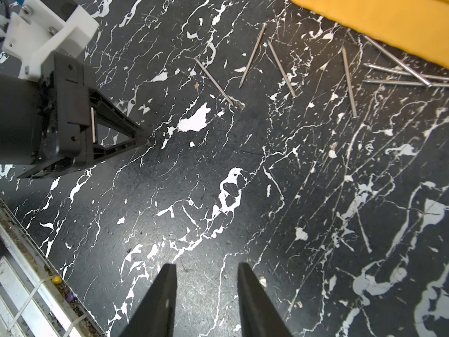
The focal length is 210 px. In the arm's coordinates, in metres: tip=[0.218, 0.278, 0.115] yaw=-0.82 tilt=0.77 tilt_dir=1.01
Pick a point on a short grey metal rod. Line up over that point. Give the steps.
Short grey metal rod: pixel (390, 55)
Where the gripper would land: (234, 246)
Error right in the image: about 0.150 m
Error up in the image: about 0.161 m
Image right, in the arm's axes = (cos(yaw), sin(yaw)) = (cos(-0.82), sin(-0.82)) = (0.682, -0.731)
Image up, in the arm's axes = (-sin(yaw), cos(yaw)) = (0.731, 0.682)
Move = error right * image right + error up * image up = 0.150 * (0.682, -0.731) + 0.161 * (0.731, 0.682) = (0.220, 0.000) m
Goal = tip + move = (0.218, 0.278) + (0.220, 0.000) = (0.438, 0.278) m
Distance to move = sqrt(0.220^2 + 0.000^2) = 0.220 m
Already lined up (within 0.02 m)? 0.220 >= 0.02, so no
